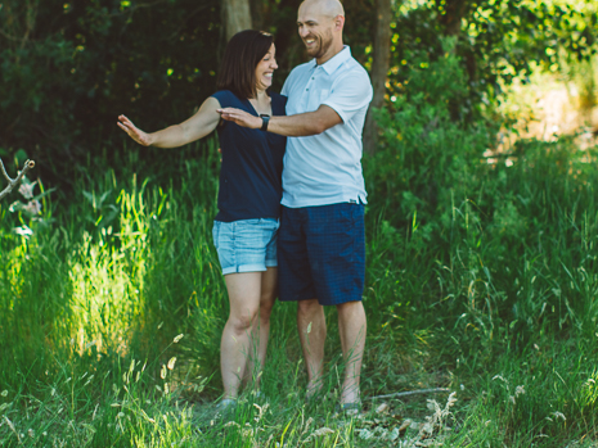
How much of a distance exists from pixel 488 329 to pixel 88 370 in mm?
2090

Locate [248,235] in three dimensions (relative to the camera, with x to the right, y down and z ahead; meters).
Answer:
(-0.24, 0.05, 4.83)

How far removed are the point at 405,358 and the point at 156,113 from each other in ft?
12.8

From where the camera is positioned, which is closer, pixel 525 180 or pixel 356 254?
pixel 356 254

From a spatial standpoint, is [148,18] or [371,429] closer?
[371,429]

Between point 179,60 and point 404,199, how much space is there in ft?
10.0

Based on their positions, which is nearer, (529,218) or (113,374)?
(113,374)

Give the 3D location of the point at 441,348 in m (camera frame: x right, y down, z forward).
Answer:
(0.78, 0.68, 5.59)

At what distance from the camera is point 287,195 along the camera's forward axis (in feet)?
16.1

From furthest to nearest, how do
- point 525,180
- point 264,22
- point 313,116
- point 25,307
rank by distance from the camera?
point 264,22
point 525,180
point 25,307
point 313,116

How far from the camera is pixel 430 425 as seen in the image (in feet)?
14.3

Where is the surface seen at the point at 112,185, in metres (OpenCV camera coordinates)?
(-1.30, -0.27, 7.07)

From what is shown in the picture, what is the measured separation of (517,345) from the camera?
542cm

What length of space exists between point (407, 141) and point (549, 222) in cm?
115

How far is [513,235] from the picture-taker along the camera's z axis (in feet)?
19.7

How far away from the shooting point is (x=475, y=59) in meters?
9.44

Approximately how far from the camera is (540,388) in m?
4.75

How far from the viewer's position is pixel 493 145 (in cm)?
738

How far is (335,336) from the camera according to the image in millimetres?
5706

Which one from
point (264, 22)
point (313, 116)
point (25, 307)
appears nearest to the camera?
point (313, 116)

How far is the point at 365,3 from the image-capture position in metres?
8.86

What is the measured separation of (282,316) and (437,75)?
8.75 feet

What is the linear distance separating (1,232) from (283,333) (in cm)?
215
